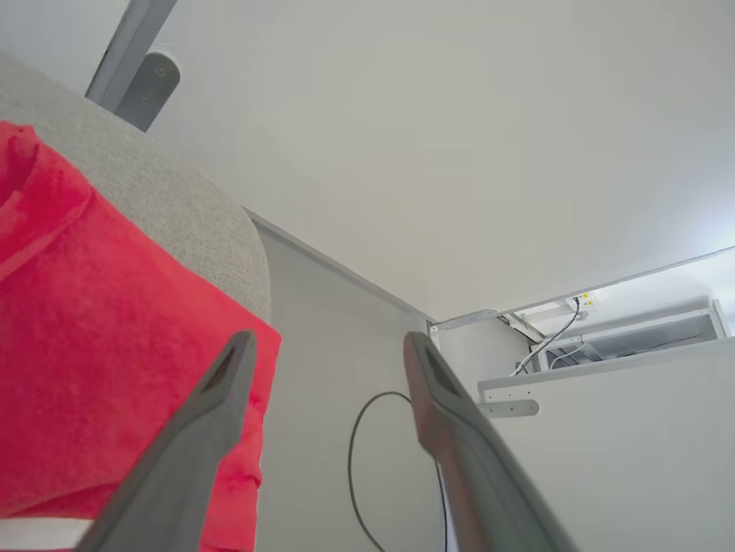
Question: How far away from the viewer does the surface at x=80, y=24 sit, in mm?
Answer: approximately 323 millimeters

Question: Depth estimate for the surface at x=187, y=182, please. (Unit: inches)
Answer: approximately 11.2 inches

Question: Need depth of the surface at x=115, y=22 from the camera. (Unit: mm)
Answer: approximately 335 millimeters

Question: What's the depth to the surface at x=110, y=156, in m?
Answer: approximately 0.229 meters

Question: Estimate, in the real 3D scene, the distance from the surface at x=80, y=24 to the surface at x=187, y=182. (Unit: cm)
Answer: approximately 21.6 centimeters

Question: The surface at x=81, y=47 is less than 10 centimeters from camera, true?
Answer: no

